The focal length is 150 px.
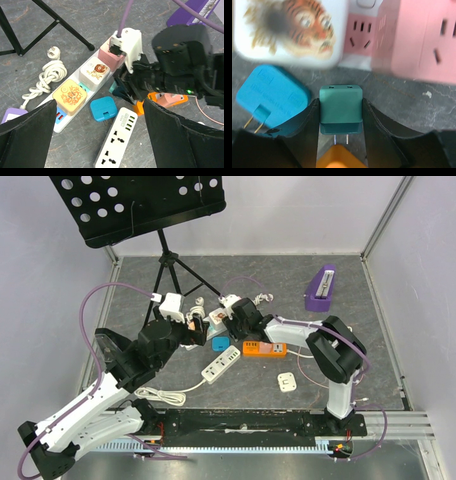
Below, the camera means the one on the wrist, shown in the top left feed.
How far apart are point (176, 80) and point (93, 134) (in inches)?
9.22

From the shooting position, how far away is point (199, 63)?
21.4 centimetres

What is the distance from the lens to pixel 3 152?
0.209 feet

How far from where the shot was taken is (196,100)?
481 mm

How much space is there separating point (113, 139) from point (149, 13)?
19.70 inches

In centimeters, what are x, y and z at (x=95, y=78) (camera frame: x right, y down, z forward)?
(-3.7, -1.1, 34.1)

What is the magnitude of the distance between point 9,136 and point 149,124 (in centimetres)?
10.3

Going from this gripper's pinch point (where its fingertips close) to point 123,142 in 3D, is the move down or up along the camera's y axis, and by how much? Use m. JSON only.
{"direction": "down", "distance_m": 0.117}

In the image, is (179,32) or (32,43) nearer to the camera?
(179,32)

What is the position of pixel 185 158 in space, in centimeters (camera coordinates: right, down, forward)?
(3.7, 3.8, 7.9)

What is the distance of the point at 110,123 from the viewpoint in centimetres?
39.6

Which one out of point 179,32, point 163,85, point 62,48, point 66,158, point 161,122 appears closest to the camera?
point 161,122

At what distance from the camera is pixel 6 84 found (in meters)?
0.376

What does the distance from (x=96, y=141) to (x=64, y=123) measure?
0.090 meters

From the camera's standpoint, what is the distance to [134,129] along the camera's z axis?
1.327 ft

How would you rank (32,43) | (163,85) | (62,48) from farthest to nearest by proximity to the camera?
(62,48)
(32,43)
(163,85)

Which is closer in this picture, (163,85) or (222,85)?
(222,85)

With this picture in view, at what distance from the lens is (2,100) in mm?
359

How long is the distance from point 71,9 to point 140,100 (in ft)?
1.343

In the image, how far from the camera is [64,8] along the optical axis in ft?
1.717

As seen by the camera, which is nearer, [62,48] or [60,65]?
[60,65]

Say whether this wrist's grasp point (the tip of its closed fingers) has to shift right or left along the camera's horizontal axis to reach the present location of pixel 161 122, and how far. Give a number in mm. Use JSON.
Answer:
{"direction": "right", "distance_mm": 46}

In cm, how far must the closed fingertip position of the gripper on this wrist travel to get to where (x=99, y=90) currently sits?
27.9

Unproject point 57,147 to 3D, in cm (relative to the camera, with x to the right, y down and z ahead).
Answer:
(-12.7, 14.8, 34.6)

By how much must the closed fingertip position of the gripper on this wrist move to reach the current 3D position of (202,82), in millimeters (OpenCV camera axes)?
(138, -22, 70)

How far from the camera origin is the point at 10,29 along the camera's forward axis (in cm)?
32.1
